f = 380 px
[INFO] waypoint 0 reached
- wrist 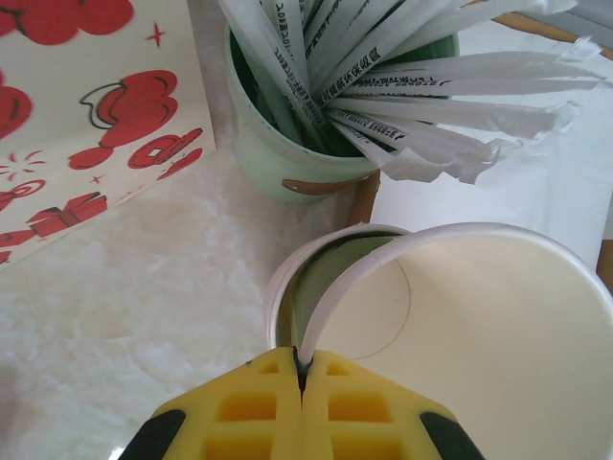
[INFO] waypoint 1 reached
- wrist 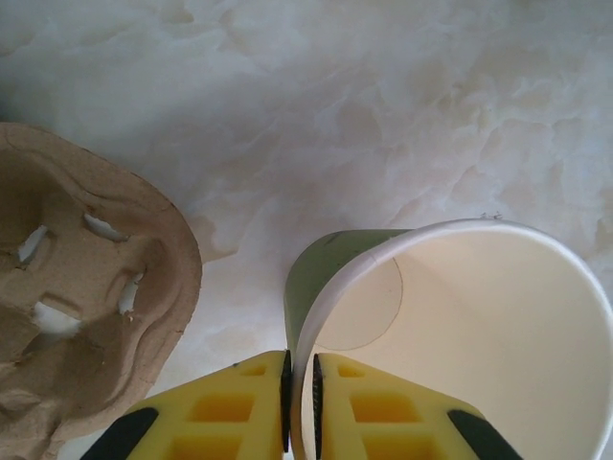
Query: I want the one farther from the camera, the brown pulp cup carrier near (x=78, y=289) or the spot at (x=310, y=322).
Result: The brown pulp cup carrier near (x=78, y=289)
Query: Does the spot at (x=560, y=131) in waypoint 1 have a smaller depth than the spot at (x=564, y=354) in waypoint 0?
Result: No
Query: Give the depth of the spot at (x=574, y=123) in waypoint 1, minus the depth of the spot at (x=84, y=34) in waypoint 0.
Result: 9.8 cm
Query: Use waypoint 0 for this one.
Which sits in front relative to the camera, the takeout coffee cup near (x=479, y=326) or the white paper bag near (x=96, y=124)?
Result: The takeout coffee cup
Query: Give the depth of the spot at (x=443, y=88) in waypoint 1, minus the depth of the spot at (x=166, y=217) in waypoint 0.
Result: -10.1 cm
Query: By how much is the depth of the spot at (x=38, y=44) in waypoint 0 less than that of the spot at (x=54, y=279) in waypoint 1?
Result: 6.4 cm
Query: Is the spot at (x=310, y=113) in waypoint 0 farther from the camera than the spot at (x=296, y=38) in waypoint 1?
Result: Yes
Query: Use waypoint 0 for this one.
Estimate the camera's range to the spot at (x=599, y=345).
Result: 9.8 cm
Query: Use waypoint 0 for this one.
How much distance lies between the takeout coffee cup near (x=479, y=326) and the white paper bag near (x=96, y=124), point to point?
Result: 17.4 cm
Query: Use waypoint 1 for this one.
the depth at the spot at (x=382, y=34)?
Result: 18.9 cm
